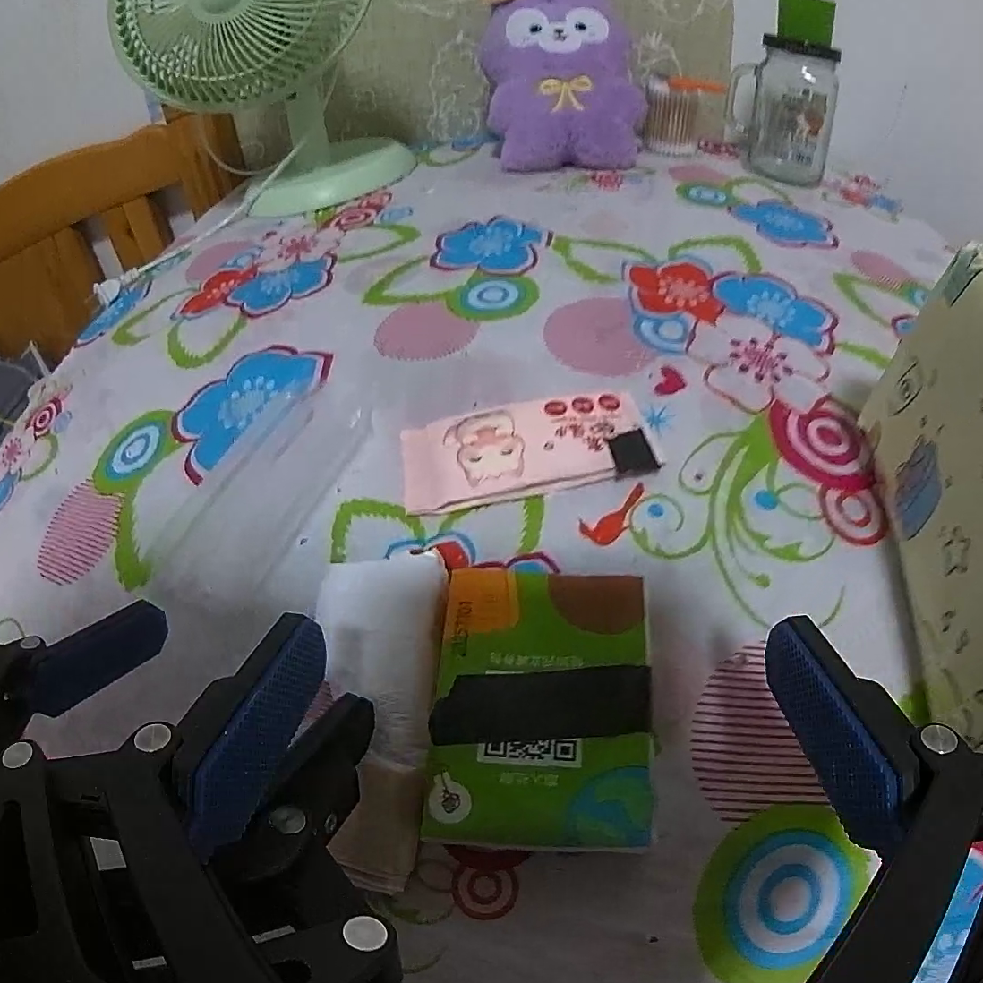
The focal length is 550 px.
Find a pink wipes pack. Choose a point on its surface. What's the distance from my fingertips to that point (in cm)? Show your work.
Where the fingertips would meet: at (549, 618), depth: about 12.9 cm
Pink wipes pack: at (551, 444), depth: about 19.6 cm
Forward = object depth - fingertip depth = 19.6 - 12.9 = 6.7 cm
Right of the fingertips: about 0.1 cm
Down from the fingertips: about -4.4 cm
Straight-line distance = sqrt(forward^2 + right^2 + down^2) = sqrt(6.7^2 + 0.1^2 + (-4.4)^2) = 8.0 cm
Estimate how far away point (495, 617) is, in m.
0.14
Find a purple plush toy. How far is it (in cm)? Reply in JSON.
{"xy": [556, 47], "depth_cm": 36.7}
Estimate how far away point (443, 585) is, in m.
0.15
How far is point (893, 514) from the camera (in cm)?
16.6
